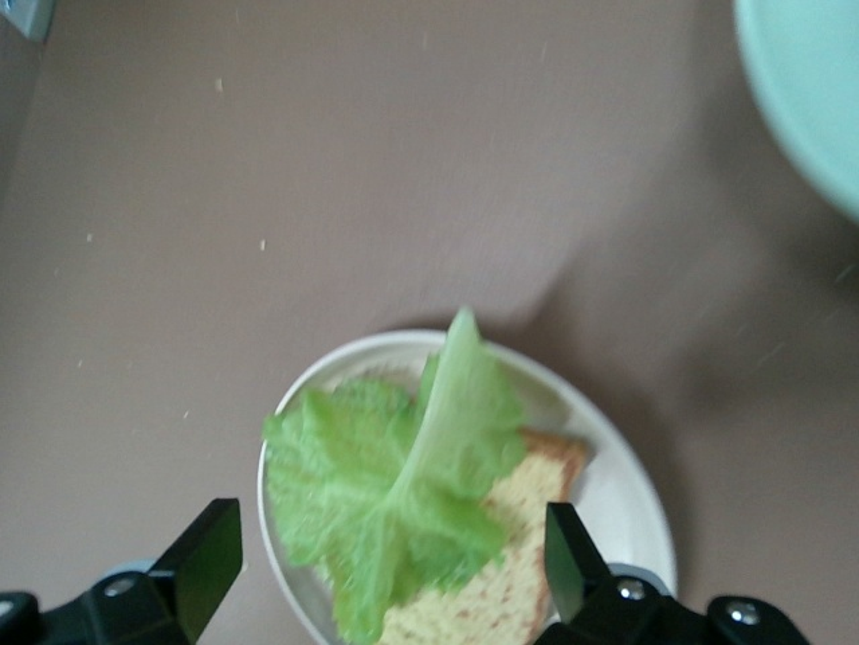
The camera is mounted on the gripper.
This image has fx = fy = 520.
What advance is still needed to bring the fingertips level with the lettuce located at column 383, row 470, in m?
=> 0.052
